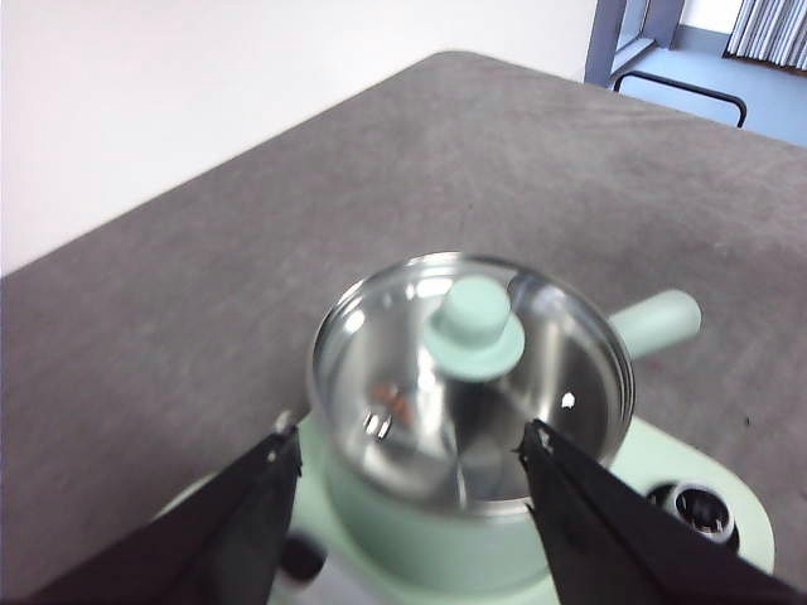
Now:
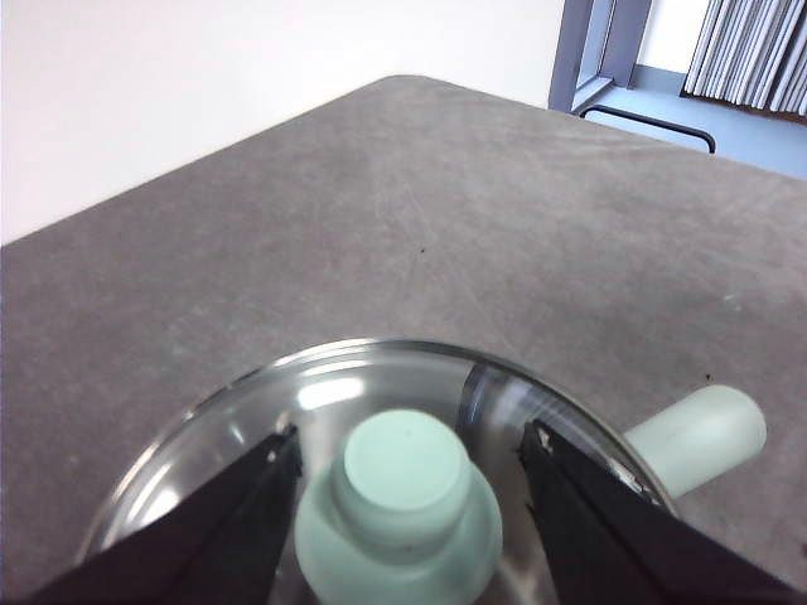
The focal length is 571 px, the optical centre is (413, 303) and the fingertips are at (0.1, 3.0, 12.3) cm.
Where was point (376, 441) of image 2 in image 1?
[464, 289]
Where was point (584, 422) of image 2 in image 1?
[577, 303]
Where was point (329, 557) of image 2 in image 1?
[441, 344]
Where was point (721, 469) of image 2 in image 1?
[667, 342]
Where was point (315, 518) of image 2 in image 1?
[431, 331]
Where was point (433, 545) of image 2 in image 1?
[490, 338]
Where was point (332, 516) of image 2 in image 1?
[441, 328]
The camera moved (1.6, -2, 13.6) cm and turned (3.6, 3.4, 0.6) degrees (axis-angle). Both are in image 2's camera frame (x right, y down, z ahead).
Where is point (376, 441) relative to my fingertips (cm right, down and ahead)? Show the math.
Match in image 1: (464, 289)
Lens distortion: small
Without the rotation = (464, 289) rotated by (-3.6, -3.4, -0.6) degrees = (430, 325)
Disparity in y = 325 - 441 = -116 px
Pixels from centre = 325 - 303 = 22 px
Depth = (focal length * move down - pixels from centre * move ahead) / disparity = (571 * (-2) - 22 * 13.6) / (-116) = (-1142 - 299.2) / (-116) = -1441.2 / (-116) = 12.4 cm
Right of the camera = (x - centre x) * depth / focal length = (376 - 413) * 12.4 / 571 = -0.8 cm
Down from the camera = (y - centre y) * depth / focal length = (441 - 303) * 12.4 / 571 = 3.0 cm
From the fingertips = (right, down, depth) - fingertips = (-0.8, 3.0, 12.4) - (0.1, 3.0, 12.3) = (-0.9, 0.0, 0.1) cm
If I closed now, would that point be between the fingertips? yes
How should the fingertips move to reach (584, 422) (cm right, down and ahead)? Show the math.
Match in image 1: (577, 303)
Lens distortion: small
Without the rotation = (577, 303) rotated by (-3.6, -3.4, -0.6) degrees = (541, 337)
Disparity in y = 337 - 422 = -85 px
Pixels from centre = 337 - 303 = 34 px
Depth = (focal length * move down - pixels from centre * move ahead) / disparity = (571 * (-2) - 34 * 13.6) / (-85) = (-1142 - 462.4) / (-85) = -1604.4 / (-85) = 18.9 cm
Right of the camera = (x - centre x) * depth / focal length = (584 - 413) * 18.9 / 571 = 5.7 cm
Down from the camera = (y - centre y) * depth / focal length = (422 - 303) * 18.9 / 571 = 3.9 cm
From the fingertips = (right, down, depth) - fingertips = (5.7, 3.9, 18.9) - (0.1, 3.0, 12.3) = (5.6, 0.9, 6.6) cm
If I closed now, would that point be between the fingertips? no
